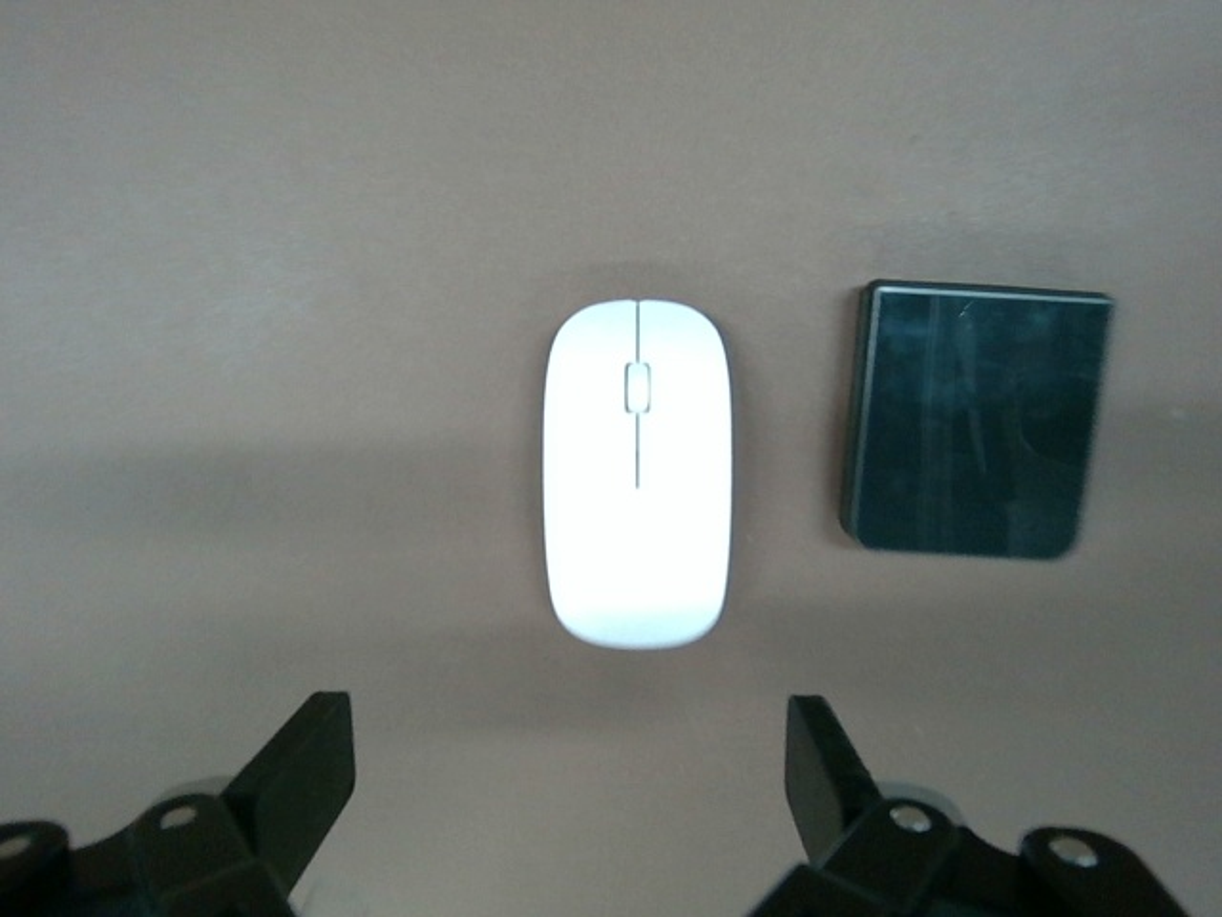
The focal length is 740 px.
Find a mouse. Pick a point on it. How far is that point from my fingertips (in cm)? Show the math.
Where the fingertips would meet: at (570, 746), depth: about 16.4 cm
Mouse: at (638, 444), depth: about 22.2 cm
Forward = object depth - fingertip depth = 22.2 - 16.4 = 5.8 cm
Right of the fingertips: about 1.7 cm
Down from the fingertips: about -6.9 cm
Distance = sqrt(forward^2 + right^2 + down^2) = sqrt(5.8^2 + 1.7^2 + (-6.9)^2) = 9.2 cm
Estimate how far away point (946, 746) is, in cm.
25.4
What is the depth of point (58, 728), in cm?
26.8
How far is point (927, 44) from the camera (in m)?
0.224
